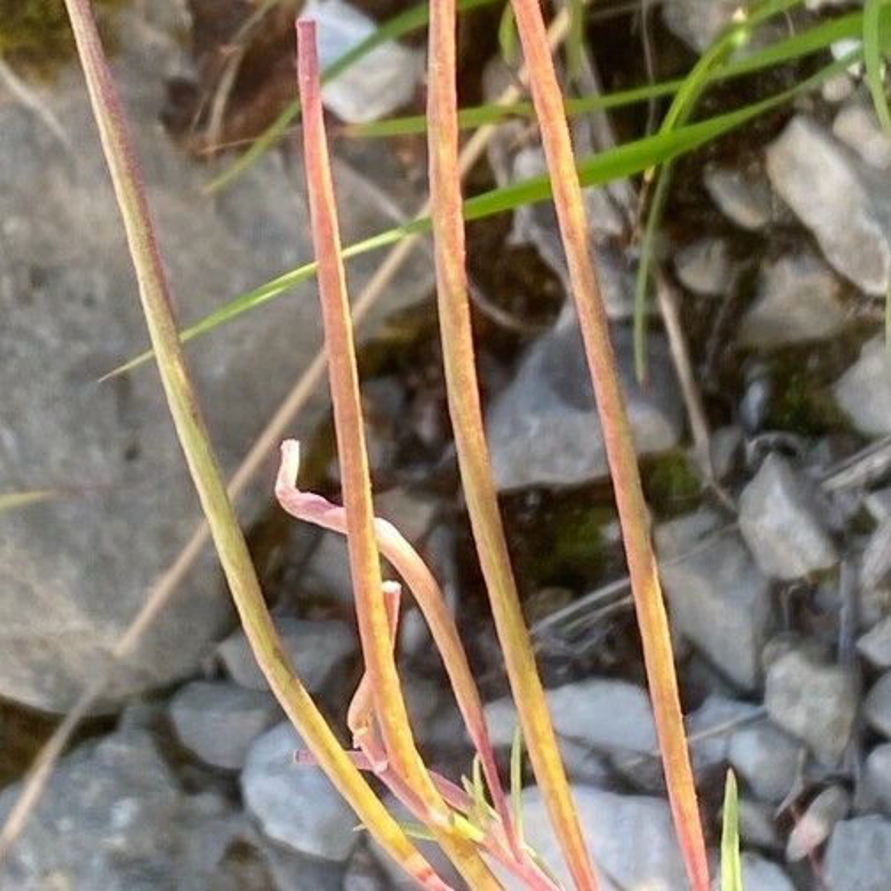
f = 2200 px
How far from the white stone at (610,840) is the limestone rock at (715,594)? 2.8 cm
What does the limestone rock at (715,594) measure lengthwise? 2.0 cm
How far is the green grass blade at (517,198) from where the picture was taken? 19.9 cm
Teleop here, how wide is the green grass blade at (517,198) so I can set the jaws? 0.2 cm
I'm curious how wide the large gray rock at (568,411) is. 2.1 cm
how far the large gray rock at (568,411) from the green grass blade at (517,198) 4.5 cm
